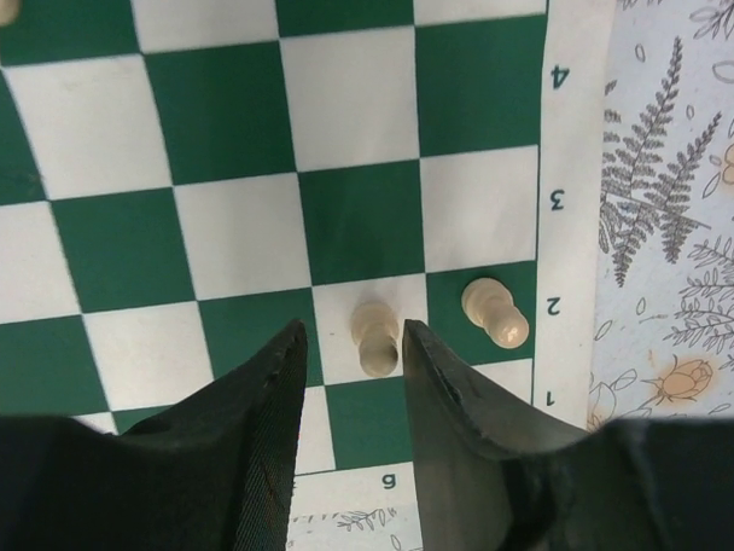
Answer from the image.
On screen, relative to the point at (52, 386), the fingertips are higher.
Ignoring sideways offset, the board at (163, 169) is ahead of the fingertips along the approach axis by 37 mm.
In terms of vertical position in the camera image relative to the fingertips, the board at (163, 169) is further up.
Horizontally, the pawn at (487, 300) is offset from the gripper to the right.
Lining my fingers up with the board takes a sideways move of 56 mm left.
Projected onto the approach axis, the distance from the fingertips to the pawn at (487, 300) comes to 15 mm.
